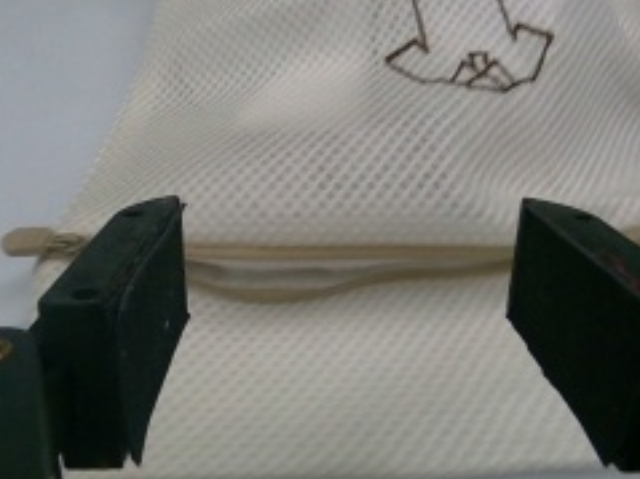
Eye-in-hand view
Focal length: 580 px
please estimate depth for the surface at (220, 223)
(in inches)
7.4 inches.
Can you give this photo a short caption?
Open gripper above a zippered mesh bag
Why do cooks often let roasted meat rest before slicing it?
Resting helps the meat keep more of its juices when it is cut.
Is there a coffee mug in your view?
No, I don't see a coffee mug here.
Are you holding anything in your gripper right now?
No, my jaws are open and nothing is gripped between them.
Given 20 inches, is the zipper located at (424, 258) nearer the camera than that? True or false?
True.
